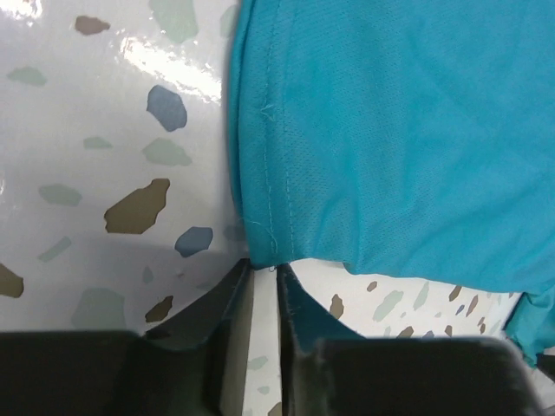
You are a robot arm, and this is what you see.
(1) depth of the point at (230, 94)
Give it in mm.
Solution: ~124 millimeters
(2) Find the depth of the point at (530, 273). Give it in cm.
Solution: ~31.1 centimeters
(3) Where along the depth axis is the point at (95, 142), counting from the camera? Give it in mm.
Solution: ~107 millimeters
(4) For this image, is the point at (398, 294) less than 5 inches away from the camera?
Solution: No
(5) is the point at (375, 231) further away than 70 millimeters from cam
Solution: Yes
